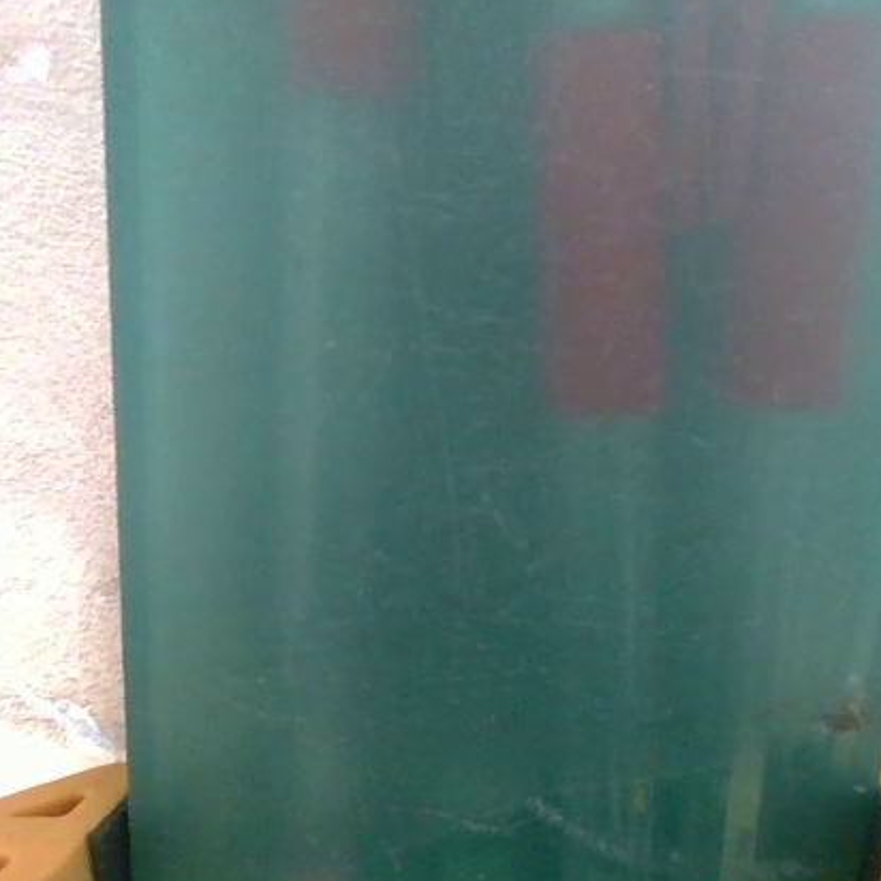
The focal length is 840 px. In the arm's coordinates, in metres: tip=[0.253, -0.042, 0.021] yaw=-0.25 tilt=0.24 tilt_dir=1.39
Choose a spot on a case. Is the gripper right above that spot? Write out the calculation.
Case: at (518, 514)
Going straight down, the gripper lands at: (486, 802)
Offset right in the picture ≈ 0.003 m
Offset up in the picture ≈ 0.038 m
Picture right, in the arm's axes = (cos(yaw), sin(yaw)) = (cos(-0.25), sin(-0.25)) = (0.969, -0.247)
Picture up, in the arm's axes = (-sin(yaw), cos(yaw)) = (0.247, 0.969)
Move = offset right × picture right + offset up × picture up = 0.003 × (0.969, -0.247) + 0.038 × (0.247, 0.969) = (0.012, 0.036) m
Goal = tip + move = (0.253, -0.042) + (0.012, 0.036) = (0.265, -0.006) m
Length of the move = √(0.012² + 0.036²) = 0.038 m
Lined up (within 0.02 m)? 0.038 ≥ 0.02, so no
